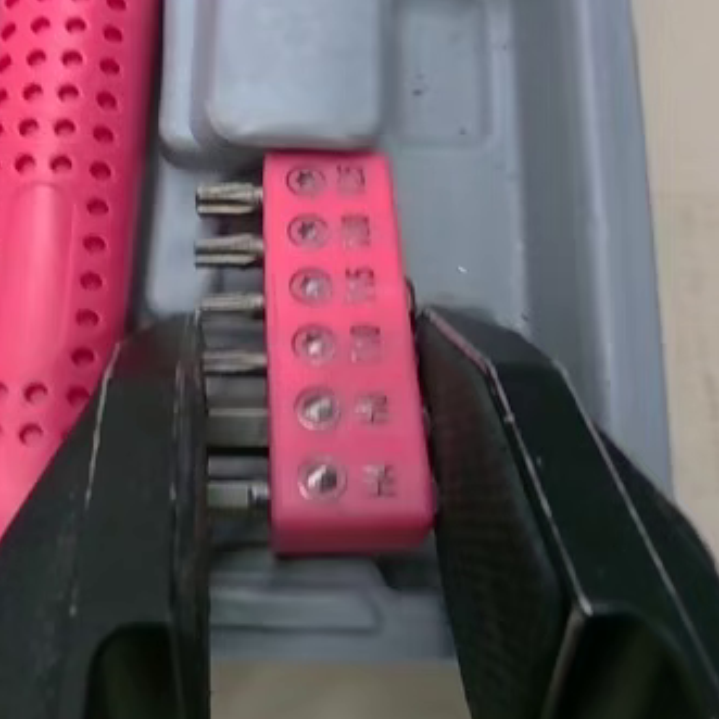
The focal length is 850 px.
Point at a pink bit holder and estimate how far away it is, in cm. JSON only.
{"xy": [348, 298], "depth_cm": 9.7}
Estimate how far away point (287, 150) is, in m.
0.106
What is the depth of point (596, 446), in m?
0.068
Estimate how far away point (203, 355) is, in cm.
9.8
